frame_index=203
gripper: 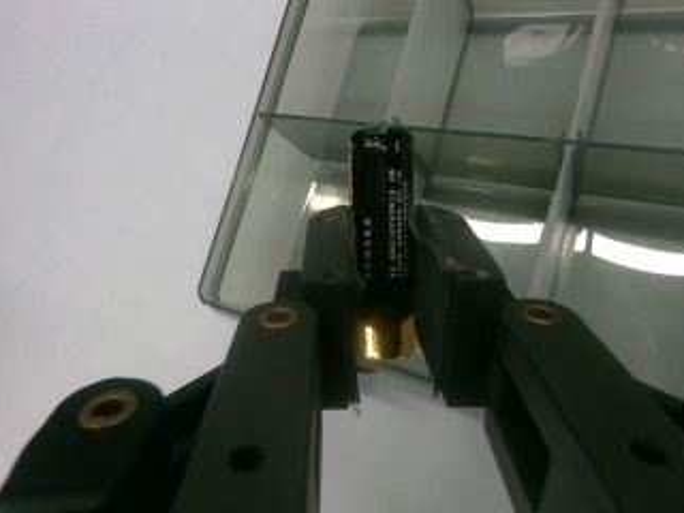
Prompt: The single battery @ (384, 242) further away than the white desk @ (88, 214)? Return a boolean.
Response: False

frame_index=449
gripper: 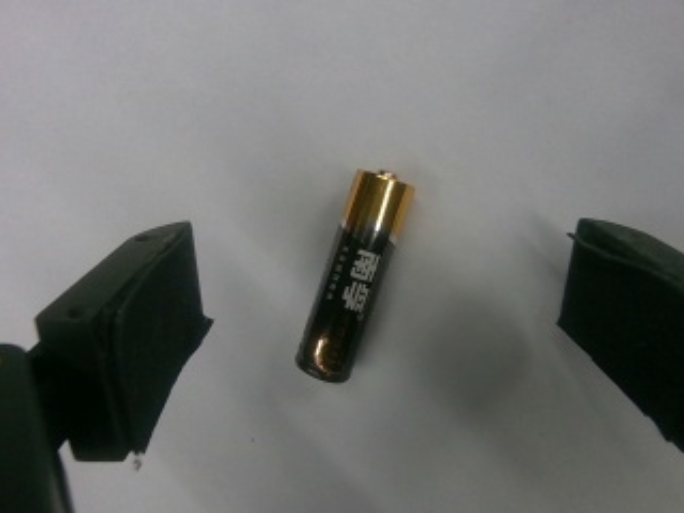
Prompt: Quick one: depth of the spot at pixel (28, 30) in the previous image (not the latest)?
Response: 31.7cm.

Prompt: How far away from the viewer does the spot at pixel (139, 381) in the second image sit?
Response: 7.2cm.

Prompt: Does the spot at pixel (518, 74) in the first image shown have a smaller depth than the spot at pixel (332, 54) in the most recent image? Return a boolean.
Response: False

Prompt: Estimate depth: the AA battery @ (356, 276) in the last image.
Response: 10.5cm.

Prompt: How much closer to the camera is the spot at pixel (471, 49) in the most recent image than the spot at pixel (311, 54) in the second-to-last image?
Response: 5.8cm.

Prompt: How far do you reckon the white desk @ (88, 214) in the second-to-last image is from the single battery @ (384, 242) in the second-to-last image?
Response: 20.5cm.

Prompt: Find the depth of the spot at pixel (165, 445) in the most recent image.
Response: 13.5cm.

